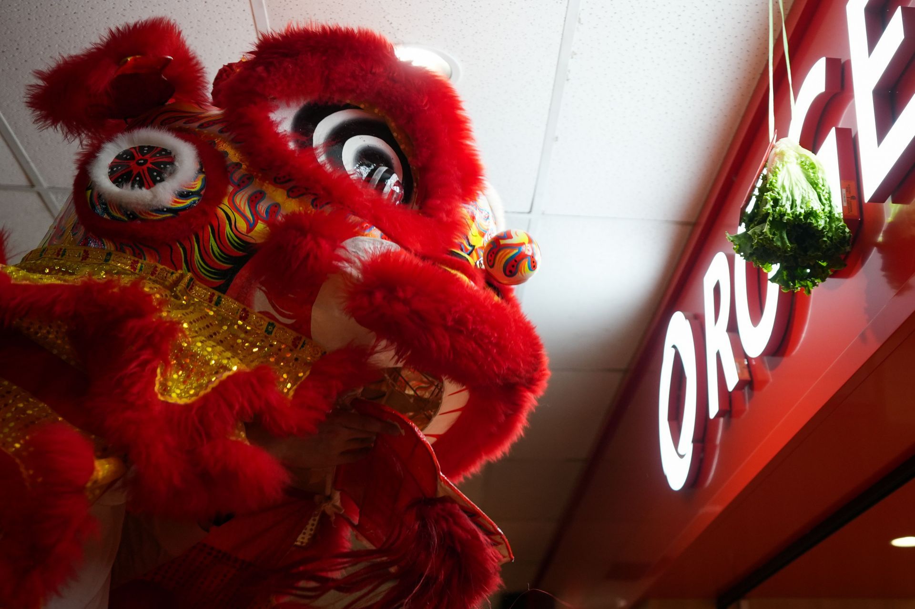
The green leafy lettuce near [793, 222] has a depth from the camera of 1.46 meters.
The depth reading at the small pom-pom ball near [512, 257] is 1.31 meters.
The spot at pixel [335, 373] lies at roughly 1.25 meters from the camera.
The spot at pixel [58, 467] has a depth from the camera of 1.08 meters.
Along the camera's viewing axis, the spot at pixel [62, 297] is 1.18 meters out.
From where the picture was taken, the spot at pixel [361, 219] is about 1.29 meters away.
